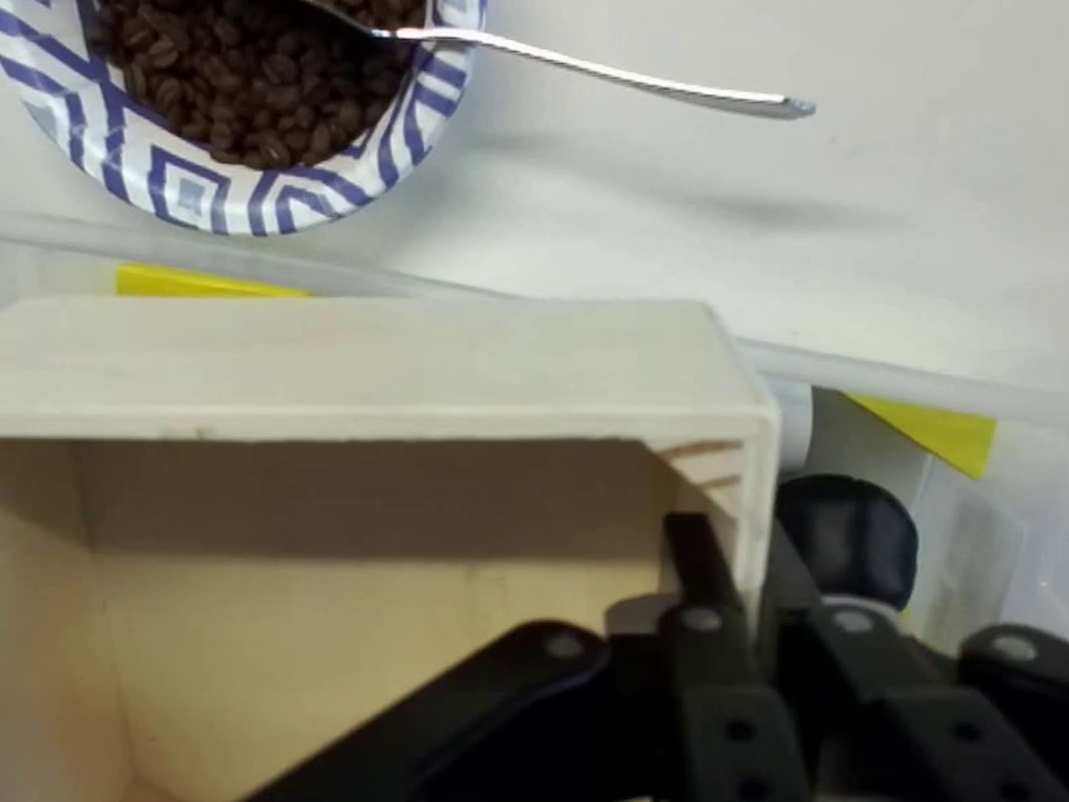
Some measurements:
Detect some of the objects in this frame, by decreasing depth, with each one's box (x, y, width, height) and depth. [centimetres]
yellow object: [848, 395, 149, 84], 30.4 cm
black plastic object: [775, 475, 143, 134], 29.5 cm

